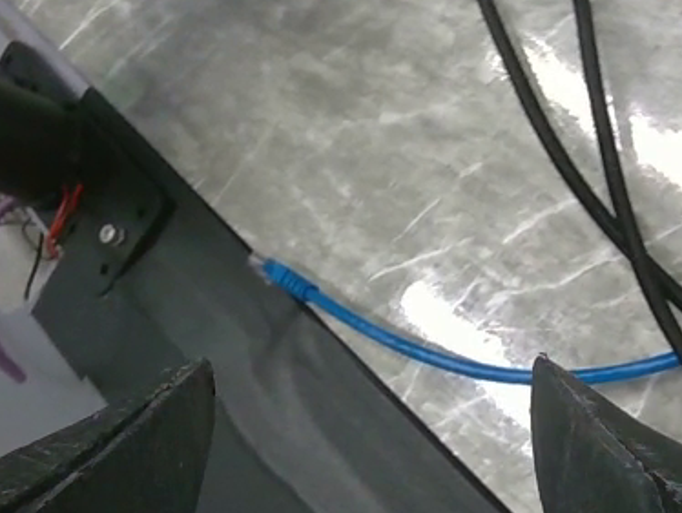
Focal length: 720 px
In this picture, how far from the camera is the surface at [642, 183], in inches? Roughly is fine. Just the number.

11

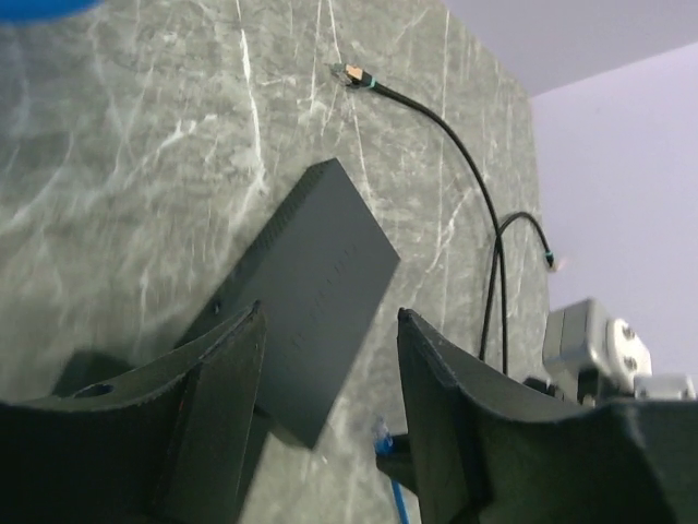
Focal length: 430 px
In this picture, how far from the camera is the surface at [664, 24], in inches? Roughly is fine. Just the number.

24

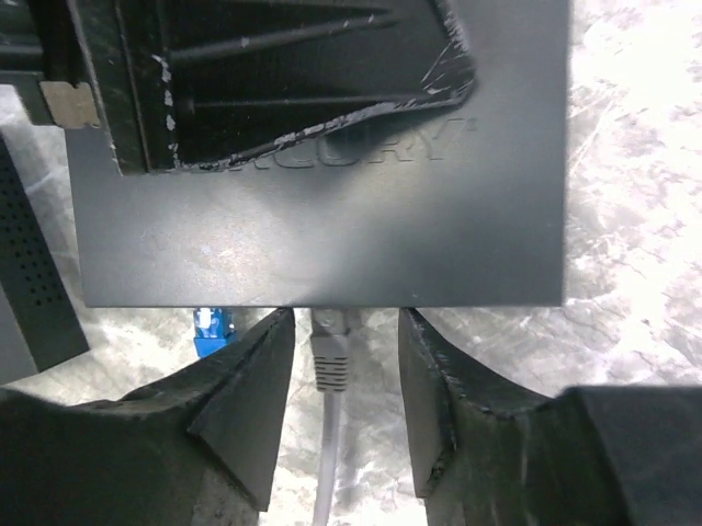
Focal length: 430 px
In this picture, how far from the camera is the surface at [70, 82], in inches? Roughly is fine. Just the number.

3

